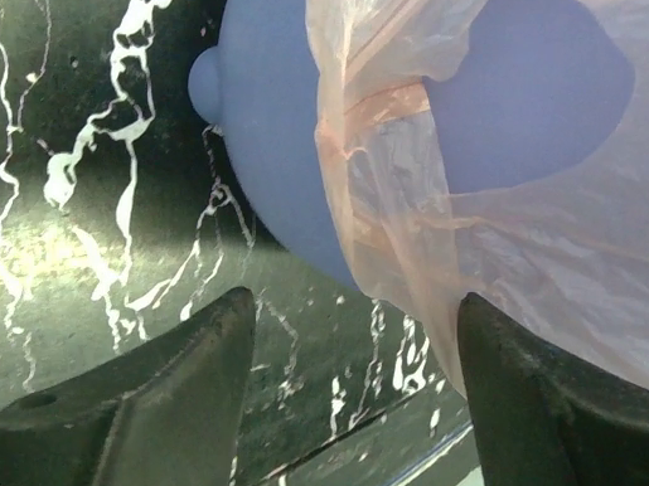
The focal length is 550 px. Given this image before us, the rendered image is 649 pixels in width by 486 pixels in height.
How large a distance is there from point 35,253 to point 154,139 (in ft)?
0.216

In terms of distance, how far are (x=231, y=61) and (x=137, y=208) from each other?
0.247 feet

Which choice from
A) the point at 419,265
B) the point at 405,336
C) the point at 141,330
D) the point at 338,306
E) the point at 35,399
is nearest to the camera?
the point at 35,399

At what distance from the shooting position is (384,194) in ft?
0.487

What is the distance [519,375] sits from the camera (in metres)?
0.089

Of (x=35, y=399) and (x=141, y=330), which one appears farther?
(x=141, y=330)

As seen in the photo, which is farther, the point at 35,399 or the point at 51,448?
the point at 35,399

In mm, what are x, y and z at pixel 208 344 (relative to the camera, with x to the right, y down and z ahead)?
(-22, 19, 105)

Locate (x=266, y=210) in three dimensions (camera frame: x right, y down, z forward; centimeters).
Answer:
(-2.5, -1.4, 24.6)

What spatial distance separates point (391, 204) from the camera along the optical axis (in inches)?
5.86

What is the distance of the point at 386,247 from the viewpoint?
6.14 inches

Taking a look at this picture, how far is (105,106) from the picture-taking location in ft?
0.729

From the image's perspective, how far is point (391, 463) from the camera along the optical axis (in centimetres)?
42.4

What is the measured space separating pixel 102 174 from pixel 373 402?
249 millimetres

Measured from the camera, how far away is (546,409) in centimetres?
7.6

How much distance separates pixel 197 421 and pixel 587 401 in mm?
66

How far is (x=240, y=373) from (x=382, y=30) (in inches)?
3.55

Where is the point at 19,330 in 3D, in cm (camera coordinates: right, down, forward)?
(-11.7, 3.4, 21.8)

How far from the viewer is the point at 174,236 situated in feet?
0.837

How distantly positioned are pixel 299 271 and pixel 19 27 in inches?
6.95

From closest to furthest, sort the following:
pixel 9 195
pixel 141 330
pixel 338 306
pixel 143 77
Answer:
pixel 9 195, pixel 143 77, pixel 141 330, pixel 338 306

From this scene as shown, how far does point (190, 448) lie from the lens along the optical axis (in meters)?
0.097
